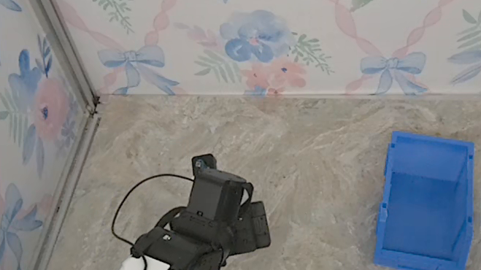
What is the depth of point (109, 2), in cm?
107.3
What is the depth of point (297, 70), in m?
1.202
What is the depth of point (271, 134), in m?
1.169
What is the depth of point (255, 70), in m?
1.209
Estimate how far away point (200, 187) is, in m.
0.650
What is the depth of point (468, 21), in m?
1.107
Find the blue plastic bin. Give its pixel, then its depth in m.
(428, 192), 1.064 m
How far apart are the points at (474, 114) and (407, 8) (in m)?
0.286
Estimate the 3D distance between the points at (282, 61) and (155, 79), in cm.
29.3
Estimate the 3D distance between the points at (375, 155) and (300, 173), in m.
0.163
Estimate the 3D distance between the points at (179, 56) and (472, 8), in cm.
61.8
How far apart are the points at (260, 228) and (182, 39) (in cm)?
52.9
